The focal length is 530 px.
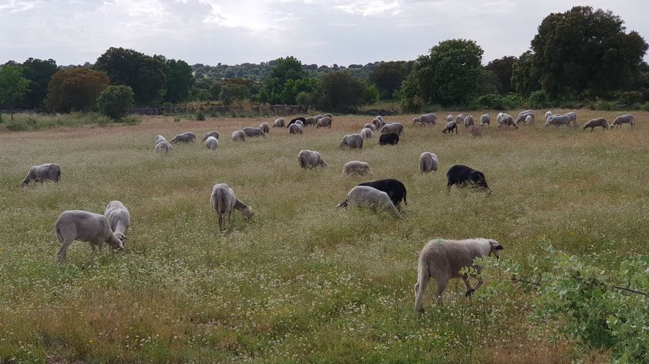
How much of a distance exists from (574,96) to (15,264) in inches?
2040

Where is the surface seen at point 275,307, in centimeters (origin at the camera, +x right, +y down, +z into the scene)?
(-66, 169, 714)

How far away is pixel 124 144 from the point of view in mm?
30219

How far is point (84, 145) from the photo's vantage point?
3003cm

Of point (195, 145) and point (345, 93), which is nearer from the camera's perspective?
point (195, 145)

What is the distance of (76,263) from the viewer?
930 cm

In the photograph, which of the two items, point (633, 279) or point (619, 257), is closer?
point (633, 279)

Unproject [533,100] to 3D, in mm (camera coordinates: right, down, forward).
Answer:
(20931, -8202, 52906)

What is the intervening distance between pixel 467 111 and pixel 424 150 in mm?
26887

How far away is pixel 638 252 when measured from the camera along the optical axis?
9227 mm

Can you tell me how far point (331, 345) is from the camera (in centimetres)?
612

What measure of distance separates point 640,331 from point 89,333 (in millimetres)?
5665

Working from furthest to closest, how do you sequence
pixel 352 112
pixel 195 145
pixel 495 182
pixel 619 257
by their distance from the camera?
pixel 352 112, pixel 195 145, pixel 495 182, pixel 619 257

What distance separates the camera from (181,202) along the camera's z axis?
571 inches

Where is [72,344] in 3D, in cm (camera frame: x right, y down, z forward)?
(-292, 188, 611)

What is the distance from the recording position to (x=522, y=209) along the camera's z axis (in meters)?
12.6

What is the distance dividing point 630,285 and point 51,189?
633 inches

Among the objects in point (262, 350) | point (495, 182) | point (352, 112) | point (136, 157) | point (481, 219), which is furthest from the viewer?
point (352, 112)

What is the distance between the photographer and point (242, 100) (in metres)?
70.1

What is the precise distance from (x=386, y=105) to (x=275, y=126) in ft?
82.5

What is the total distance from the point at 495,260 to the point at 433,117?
115 ft

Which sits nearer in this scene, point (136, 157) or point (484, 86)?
point (136, 157)

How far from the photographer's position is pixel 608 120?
1374 inches
